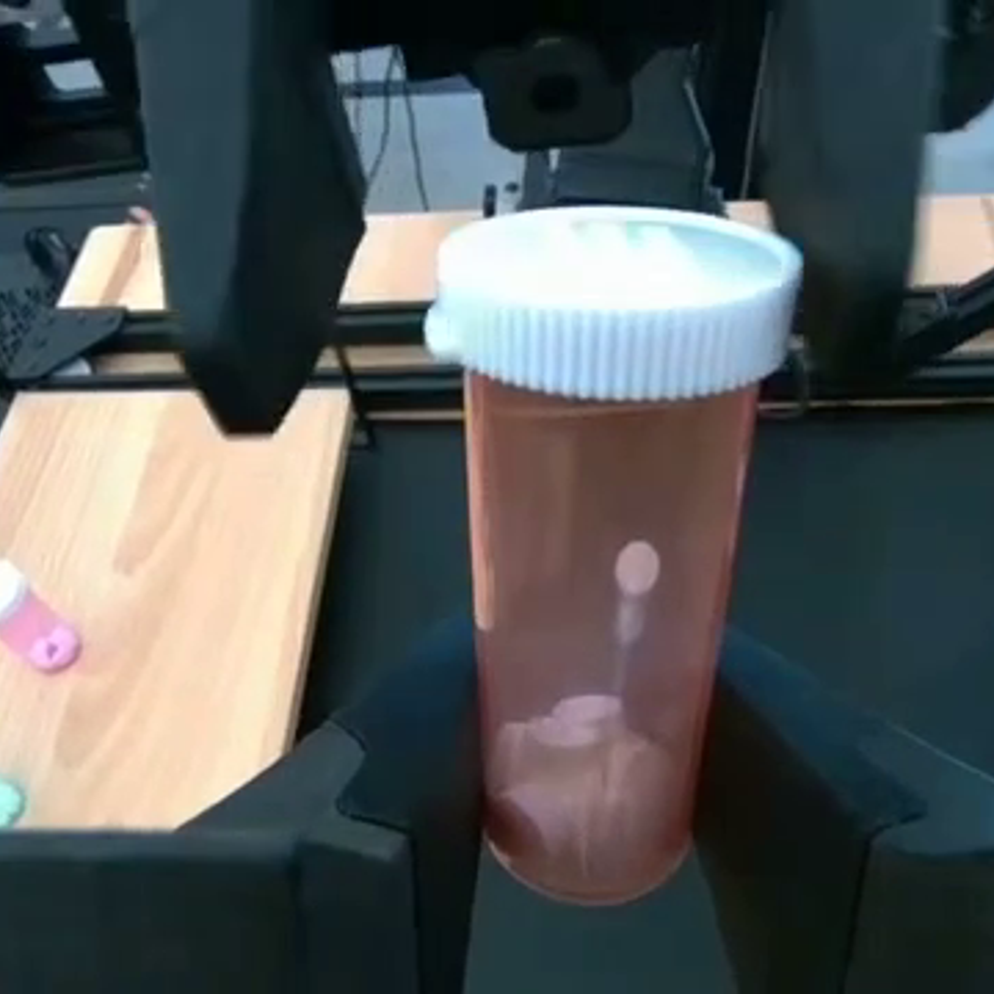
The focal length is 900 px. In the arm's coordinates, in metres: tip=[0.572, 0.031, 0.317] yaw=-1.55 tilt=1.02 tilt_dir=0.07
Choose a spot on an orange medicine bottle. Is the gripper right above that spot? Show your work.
Orange medicine bottle: pixel (595, 608)
Going straight down, the gripper lands at: (583, 661)
Error right in the image ~ 0.000 m
Error up in the image ~ -0.015 m (measured in the arm's xy plane; from this camera angle, the point appears above the landing spot)
Image right, in the arm's axes = (cos(yaw), sin(yaw)) = (cos(-1.55), sin(-1.55)) = (0.021, -1.000)
Image up, in the arm's axes = (-sin(yaw), cos(yaw)) = (1.000, 0.021)
Move = error right * image right + error up * image up = 0.000 * (0.021, -1.000) + (-0.015) * (1.000, 0.021) = (-0.015, 0.000) m
Target = tip + move = (0.572, 0.031) + (-0.015, 0.000) = (0.557, 0.031) m
Distance to move = sqrt((-0.015)**2 + 0.000**2) = 0.015 m
Lined up (within 0.02 m)? 0.015 < 0.02, so yes
